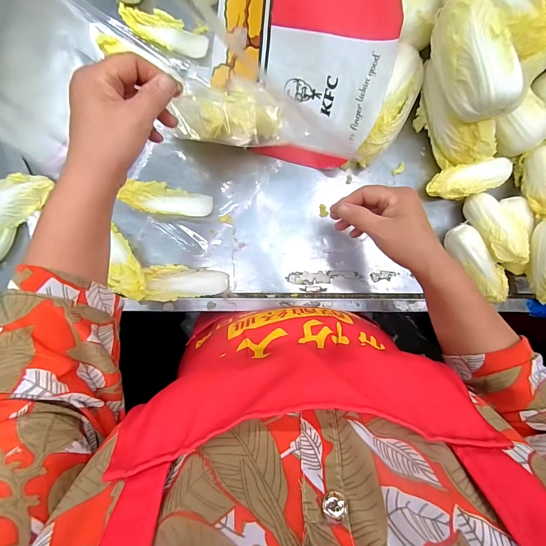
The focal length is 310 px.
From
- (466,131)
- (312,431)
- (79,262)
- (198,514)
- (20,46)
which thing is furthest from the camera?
(20,46)

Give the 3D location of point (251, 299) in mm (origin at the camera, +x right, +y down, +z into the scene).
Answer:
(-31, 39, 448)

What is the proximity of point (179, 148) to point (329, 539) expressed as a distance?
1.571 ft

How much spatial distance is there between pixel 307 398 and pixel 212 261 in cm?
32.3

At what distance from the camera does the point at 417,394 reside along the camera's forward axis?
0.201 m

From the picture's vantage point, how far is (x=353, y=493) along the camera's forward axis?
0.507 feet

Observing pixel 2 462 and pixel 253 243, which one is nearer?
pixel 2 462

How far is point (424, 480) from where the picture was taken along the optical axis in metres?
0.159

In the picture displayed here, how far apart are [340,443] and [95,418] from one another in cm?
21.0

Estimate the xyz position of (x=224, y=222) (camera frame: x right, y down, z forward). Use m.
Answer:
(-0.072, -0.075, 0.464)

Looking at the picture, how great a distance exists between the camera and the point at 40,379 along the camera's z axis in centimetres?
23.6

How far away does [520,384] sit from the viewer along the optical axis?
0.886 ft

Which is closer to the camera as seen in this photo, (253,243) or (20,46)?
(253,243)

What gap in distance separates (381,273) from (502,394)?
0.229m

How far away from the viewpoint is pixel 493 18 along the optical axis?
33.8cm

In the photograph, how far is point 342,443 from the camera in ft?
0.577

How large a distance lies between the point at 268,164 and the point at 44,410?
0.393 meters

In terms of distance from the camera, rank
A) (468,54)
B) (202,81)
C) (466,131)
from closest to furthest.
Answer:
(468,54) < (466,131) < (202,81)

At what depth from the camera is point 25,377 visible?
0.763 feet

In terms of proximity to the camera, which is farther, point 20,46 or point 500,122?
point 20,46

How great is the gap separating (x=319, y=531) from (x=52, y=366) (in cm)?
22.6

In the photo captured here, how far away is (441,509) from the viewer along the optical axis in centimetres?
14.7

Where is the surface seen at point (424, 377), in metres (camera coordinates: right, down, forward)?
(0.109, 0.076, 0.216)
